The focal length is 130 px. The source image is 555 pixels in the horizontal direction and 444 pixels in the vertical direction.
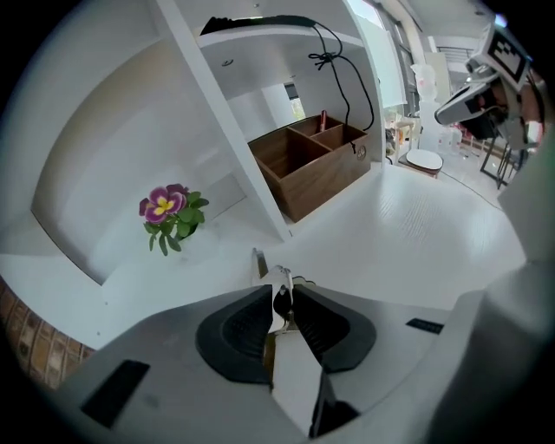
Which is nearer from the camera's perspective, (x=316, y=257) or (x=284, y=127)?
(x=316, y=257)

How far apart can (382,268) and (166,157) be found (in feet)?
1.714

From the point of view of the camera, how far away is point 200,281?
0.582ft

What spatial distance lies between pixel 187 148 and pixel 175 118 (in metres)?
0.097

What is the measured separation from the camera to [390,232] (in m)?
0.132

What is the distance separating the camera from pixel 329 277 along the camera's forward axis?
128 mm

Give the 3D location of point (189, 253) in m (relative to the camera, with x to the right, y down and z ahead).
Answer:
(-0.152, 0.054, 0.190)

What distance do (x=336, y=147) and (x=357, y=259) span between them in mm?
203

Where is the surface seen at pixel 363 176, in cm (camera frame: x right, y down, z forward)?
(15.5, -8.4, 21.3)

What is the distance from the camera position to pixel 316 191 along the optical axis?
0.590 feet

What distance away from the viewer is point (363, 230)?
150 millimetres

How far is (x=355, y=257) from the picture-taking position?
13.2 centimetres

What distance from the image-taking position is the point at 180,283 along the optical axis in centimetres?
18.5

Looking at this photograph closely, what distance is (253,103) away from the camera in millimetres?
324

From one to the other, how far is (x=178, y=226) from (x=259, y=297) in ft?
0.514

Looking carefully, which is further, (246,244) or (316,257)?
(246,244)

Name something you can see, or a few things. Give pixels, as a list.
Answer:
- metal clip (276, 290)
